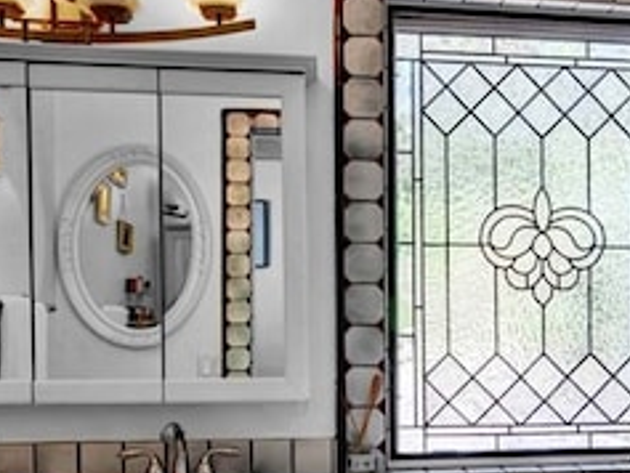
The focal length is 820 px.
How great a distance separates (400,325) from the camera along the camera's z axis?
6.29ft

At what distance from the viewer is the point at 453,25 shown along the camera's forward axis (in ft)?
6.51

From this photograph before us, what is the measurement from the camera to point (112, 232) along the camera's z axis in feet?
5.96

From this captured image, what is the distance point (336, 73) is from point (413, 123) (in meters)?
0.22

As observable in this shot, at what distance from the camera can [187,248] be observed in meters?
1.82

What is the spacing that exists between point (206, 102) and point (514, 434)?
105cm

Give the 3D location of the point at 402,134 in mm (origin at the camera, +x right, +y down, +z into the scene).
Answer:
(214, -238, 1956)

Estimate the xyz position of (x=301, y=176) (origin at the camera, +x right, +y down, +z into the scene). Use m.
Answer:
(-0.02, -0.13, 1.83)

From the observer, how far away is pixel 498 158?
197 centimetres

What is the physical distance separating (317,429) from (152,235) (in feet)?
1.86

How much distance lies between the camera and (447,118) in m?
1.97

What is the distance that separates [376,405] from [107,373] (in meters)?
0.59

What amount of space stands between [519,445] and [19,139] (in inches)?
52.0

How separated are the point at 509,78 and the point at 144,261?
3.14 feet

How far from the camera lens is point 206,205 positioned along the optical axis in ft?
6.01

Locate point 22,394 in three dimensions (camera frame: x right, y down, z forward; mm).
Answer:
(-612, 340, 1769)

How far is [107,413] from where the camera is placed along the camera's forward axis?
6.01ft

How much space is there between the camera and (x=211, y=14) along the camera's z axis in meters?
1.82
